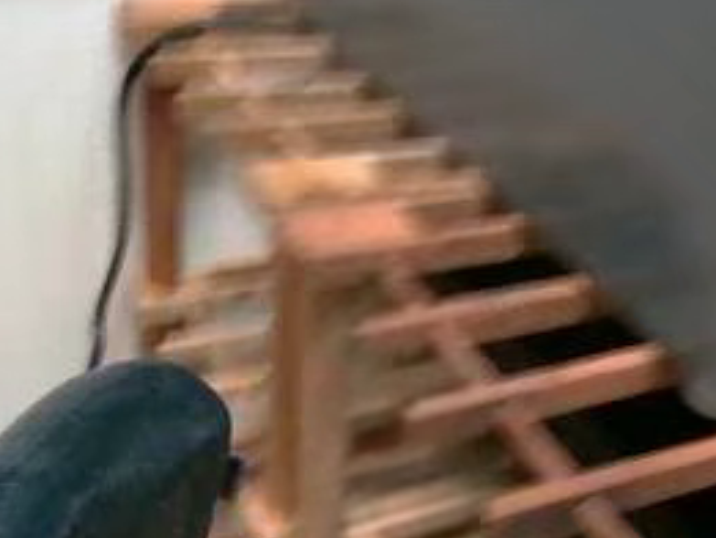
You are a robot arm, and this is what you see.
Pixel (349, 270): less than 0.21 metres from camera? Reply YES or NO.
NO

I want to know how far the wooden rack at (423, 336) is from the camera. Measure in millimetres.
379 millimetres

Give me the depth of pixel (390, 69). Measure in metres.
0.531 metres

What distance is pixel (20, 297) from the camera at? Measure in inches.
27.0 inches

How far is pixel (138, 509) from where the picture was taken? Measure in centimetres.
8.2 centimetres

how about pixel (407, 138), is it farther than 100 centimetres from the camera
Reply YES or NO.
NO

